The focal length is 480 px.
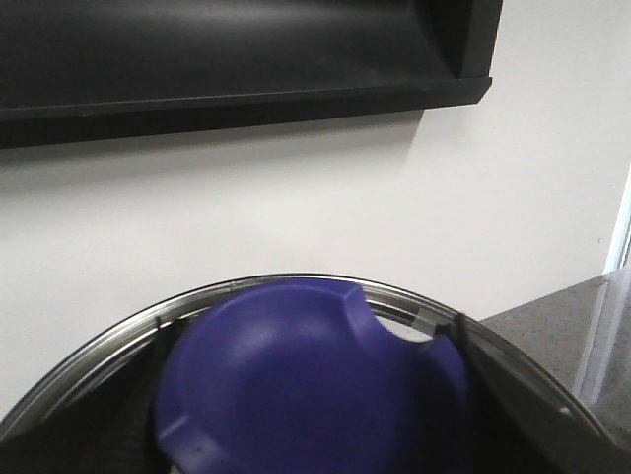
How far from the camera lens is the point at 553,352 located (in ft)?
1.958

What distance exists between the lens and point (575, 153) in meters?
0.634

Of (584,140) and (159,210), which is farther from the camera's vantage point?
(584,140)

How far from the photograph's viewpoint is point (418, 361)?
100 mm

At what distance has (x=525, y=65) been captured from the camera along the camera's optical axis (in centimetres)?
53.1

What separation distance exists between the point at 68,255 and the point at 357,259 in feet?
0.882

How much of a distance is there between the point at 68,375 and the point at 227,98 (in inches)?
8.23

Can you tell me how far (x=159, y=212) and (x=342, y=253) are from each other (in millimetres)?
191

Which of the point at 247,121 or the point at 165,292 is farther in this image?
the point at 165,292

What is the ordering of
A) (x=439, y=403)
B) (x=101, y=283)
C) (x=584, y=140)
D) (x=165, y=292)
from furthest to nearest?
(x=584, y=140)
(x=165, y=292)
(x=101, y=283)
(x=439, y=403)

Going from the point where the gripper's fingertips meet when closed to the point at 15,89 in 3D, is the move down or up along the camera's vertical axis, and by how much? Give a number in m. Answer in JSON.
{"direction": "up", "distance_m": 0.101}

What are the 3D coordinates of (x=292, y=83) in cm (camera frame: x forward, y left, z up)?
(34.2, 1.7, 9.4)

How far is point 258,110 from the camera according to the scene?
0.322 m

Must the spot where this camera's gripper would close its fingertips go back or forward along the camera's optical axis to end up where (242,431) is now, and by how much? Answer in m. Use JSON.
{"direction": "back", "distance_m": 0.026}

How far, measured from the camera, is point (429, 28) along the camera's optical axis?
0.408 metres

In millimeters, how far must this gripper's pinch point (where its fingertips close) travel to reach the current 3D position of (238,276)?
330

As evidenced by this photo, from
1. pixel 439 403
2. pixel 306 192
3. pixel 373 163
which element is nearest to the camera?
pixel 439 403

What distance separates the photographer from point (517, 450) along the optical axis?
7.2 centimetres

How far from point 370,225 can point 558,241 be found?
342 mm

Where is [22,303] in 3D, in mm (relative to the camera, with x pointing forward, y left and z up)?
(352, 211, -62)

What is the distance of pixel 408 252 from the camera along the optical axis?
0.541 m

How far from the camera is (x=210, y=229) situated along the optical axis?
16.09 inches

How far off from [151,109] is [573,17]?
48.4cm

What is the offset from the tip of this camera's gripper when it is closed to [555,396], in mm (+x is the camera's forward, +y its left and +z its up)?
(36, -75, -22)

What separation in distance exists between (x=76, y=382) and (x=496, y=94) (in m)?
0.500

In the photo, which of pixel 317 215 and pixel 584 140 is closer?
pixel 317 215

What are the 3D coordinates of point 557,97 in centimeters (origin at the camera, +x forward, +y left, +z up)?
(57.7, -28.4, 14.1)
